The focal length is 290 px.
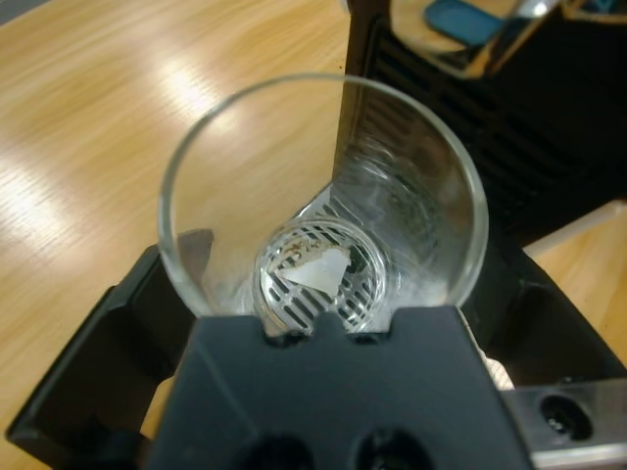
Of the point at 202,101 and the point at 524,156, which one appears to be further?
the point at 202,101

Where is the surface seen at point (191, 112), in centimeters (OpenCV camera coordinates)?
(-9.2, -10.2, 20.8)

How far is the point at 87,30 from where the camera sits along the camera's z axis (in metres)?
0.234

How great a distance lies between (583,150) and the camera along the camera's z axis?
6.4cm

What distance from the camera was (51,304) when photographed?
0.156 meters

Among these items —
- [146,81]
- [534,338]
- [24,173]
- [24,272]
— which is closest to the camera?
[534,338]

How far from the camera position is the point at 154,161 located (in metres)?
0.192

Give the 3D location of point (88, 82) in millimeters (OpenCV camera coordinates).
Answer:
(-173, -128, 214)

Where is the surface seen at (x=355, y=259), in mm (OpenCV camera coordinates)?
(17, 3, 142)

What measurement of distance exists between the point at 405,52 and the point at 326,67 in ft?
0.597

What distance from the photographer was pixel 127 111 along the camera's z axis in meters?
0.206

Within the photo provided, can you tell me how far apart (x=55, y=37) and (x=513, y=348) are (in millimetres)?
375

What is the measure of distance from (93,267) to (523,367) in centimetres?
20.4

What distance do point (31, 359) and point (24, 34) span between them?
0.911 ft

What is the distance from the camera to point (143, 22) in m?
0.241

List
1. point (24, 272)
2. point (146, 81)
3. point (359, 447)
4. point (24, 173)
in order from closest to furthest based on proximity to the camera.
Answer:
point (359, 447) < point (24, 272) < point (24, 173) < point (146, 81)

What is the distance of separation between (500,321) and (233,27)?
293 mm

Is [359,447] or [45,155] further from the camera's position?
[45,155]

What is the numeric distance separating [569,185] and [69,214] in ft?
0.782

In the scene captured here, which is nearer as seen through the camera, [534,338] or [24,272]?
[534,338]

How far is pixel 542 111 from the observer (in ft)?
0.212

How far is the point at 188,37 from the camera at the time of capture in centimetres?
23.7

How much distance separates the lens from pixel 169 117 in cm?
20.6
